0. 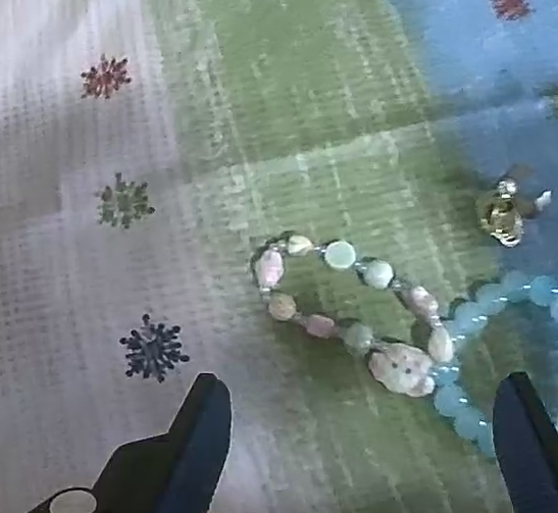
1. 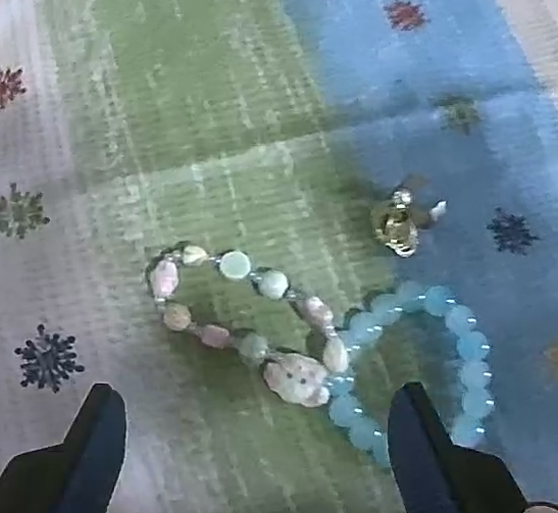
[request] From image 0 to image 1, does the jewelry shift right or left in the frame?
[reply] left
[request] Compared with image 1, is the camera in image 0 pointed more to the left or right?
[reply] left
